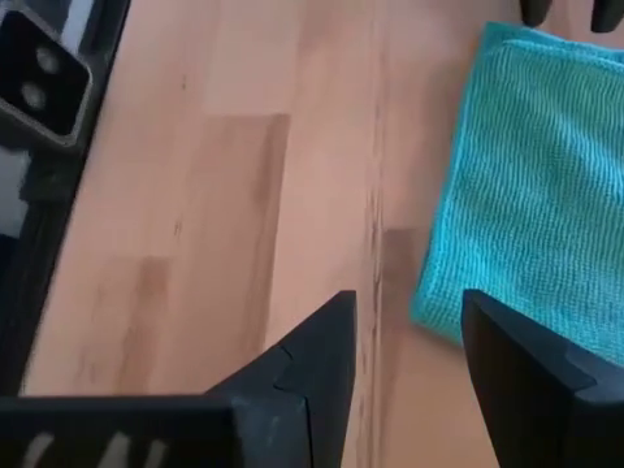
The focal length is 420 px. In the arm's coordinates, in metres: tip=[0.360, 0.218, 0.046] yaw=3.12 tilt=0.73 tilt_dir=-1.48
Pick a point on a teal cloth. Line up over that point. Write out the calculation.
Teal cloth: at (607, 222)
Where the gripper would land: (412, 335)
Offset right in the picture ≈ 0.077 m
Offset up in the picture ≈ 0.042 m
Picture right, in the arm's axes = (cos(yaw), sin(yaw)) = (cos(3.12), sin(3.12)) = (-1.000, 0.022)
Picture up, in the arm's axes = (-sin(yaw), cos(yaw)) = (-0.022, -1.000)
Move = offset right × picture right + offset up × picture up = 0.077 × (-1.000, 0.022) + 0.042 × (-0.022, -1.000) = (-0.078, -0.040) m
New position = tip + move = (0.360, 0.218) + (-0.078, -0.040) = (0.282, 0.178) m
Distance to move = √((-0.078)² + (-0.040)²) = 0.088 m
Lined up before moving (within 0.02 m)? 0.088 ≥ 0.02, so no
